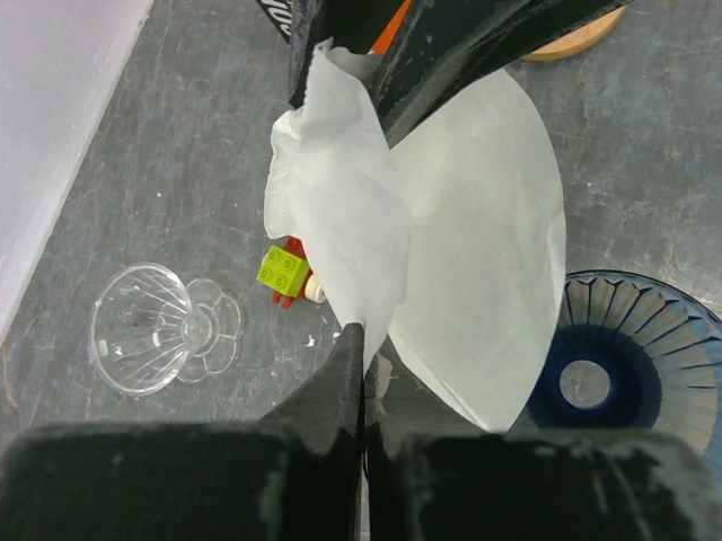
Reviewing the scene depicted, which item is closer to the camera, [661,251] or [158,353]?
[661,251]

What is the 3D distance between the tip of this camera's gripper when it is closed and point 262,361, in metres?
0.314

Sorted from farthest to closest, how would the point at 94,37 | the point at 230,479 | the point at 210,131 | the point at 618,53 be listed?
the point at 94,37
the point at 210,131
the point at 618,53
the point at 230,479

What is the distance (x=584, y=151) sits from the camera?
1.222 ft

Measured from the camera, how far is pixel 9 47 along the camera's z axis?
48.2 cm

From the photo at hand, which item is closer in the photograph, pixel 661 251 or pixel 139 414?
pixel 661 251

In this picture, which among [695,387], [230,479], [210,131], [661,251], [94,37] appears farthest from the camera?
[94,37]

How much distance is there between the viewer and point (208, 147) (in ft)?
1.633

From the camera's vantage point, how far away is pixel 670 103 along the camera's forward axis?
0.356 metres

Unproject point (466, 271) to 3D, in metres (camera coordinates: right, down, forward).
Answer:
(0.032, 0.000, 0.149)

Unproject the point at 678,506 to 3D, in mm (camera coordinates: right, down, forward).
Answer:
(20, 15, 30)

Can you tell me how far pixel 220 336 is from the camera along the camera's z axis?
46.2cm

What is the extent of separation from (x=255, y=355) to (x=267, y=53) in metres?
0.298

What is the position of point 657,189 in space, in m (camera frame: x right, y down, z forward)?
(0.217, -0.059, 0.351)

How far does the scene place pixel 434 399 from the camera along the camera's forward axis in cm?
8.8

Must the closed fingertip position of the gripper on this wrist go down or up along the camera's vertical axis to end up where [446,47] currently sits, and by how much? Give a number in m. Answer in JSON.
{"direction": "up", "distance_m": 0.054}

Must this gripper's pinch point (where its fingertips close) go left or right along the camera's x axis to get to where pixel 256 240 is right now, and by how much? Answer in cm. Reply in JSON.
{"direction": "left", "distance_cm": 9.9}

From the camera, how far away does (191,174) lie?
500mm

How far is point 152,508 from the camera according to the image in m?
0.030

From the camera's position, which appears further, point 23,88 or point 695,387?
point 23,88

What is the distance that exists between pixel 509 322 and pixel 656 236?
0.263 metres

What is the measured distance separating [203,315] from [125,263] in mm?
117

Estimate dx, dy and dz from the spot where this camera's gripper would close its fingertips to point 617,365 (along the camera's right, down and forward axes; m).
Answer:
(0.121, 0.026, 0.079)

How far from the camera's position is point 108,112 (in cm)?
55.3

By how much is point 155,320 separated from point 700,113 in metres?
0.478

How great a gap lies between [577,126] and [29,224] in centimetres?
57.8

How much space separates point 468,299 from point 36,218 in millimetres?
578
